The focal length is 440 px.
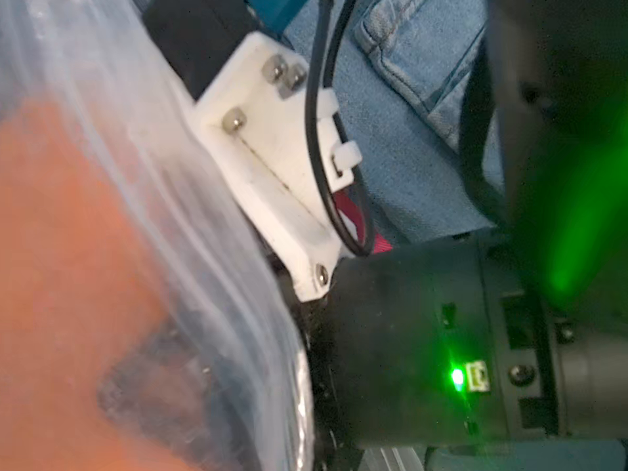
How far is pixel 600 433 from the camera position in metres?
0.108

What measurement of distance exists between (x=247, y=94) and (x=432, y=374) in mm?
89

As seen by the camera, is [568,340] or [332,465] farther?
[332,465]

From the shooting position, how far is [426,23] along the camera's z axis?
0.880 feet

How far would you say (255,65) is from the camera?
0.126m

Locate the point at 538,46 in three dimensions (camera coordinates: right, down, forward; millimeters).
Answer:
(31, -24, 64)

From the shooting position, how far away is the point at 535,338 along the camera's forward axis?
0.348 feet

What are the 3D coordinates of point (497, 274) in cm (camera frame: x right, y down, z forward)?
(4.6, 1.0, 11.2)

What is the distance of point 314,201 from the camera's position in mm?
136

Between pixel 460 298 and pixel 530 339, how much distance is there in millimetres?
18

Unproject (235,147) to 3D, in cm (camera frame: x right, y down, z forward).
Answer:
(-2.3, -2.3, 13.1)

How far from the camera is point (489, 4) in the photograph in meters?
0.069

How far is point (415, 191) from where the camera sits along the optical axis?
10.24 inches

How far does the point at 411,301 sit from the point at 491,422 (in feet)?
0.115

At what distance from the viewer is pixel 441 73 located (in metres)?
0.266

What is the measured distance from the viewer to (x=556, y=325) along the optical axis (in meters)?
0.104

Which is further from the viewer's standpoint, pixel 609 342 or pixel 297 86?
pixel 297 86

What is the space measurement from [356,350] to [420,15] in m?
0.214

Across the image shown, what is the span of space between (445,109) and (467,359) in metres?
0.174
